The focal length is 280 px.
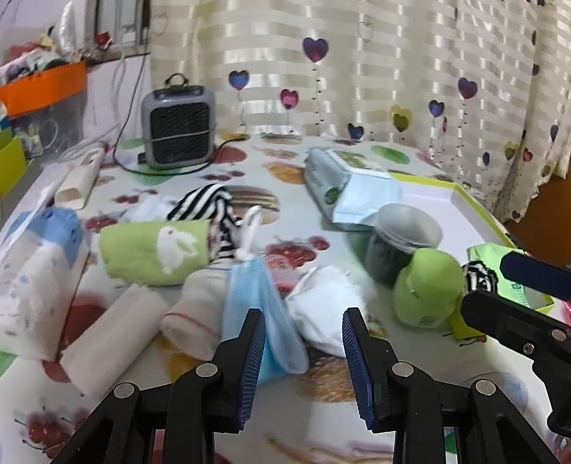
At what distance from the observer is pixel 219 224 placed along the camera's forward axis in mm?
245

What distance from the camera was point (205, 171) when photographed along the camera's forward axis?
0.433 m

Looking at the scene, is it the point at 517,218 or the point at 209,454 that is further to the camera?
the point at 517,218

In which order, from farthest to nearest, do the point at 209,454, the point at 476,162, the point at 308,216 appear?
the point at 476,162, the point at 308,216, the point at 209,454

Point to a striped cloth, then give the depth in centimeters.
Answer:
(207,208), 24.0 centimeters

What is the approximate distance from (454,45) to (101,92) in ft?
3.061

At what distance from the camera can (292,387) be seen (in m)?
0.177

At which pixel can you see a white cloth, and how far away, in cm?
(325, 306), 18.3 cm

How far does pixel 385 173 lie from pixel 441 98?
0.468 metres

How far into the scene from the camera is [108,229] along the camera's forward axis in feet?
0.704

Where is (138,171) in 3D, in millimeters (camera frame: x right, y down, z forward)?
(-248, -103, 422)

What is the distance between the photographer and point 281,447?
13.9cm

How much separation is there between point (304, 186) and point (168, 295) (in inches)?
10.20

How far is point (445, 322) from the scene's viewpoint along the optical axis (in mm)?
228

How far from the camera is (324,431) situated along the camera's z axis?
5.89 inches

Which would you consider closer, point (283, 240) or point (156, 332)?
point (156, 332)

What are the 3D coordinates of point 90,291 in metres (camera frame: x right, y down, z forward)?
(-0.190, 0.055, 0.221)

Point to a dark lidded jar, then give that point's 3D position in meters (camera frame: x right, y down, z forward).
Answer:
(398, 242), at (0.100, 0.009, 0.234)

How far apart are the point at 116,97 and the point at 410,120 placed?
76.5 cm

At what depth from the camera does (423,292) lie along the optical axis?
19.4cm

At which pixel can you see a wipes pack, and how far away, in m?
(348, 187), 0.302 m

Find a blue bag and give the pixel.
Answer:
[268,310]

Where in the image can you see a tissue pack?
(29,271)
